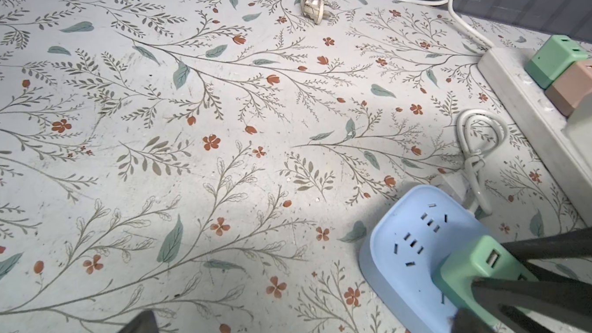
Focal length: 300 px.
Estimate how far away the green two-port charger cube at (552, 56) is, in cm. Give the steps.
True size ~ 3.8 cm
Edges: (543, 44), (563, 71)
Size in pixels = sqrt((563 - 543)**2 + (71 - 44)**2) = 34 px
Depth = focal length * true size / size in pixels = 300 * 3.8 / 34 = 33.5 cm
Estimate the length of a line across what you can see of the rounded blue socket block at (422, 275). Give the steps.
True size ~ 10.1 cm
Edges: (393, 313), (471, 214)
Size in pixels = sqrt((471 - 393)**2 + (313 - 214)**2) = 126 px
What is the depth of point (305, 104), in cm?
32.3
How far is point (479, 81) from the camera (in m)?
0.405
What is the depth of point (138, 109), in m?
0.282
